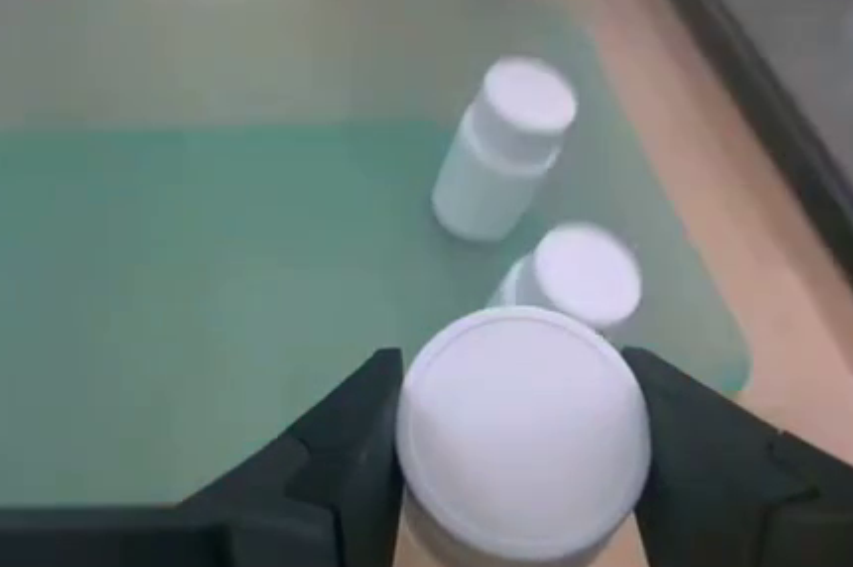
From where this photo was taken, how far away is the round cap? Report lengths in centimetres.
=> 8.7 centimeters
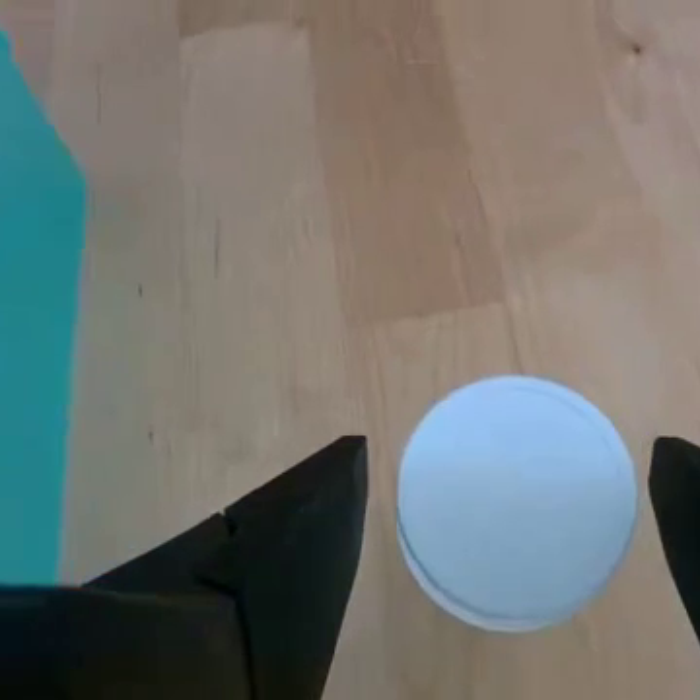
From where this photo was taken, how far away is the white pill bottle? Report lengths in centimetres.
=> 9.3 centimeters
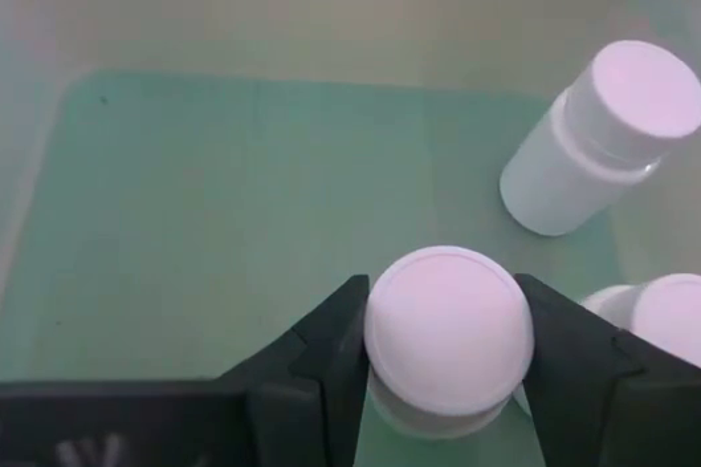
From where this photo was taken, how far away is the white pill bottle? Report lengths in centimetres.
=> 8.7 centimeters
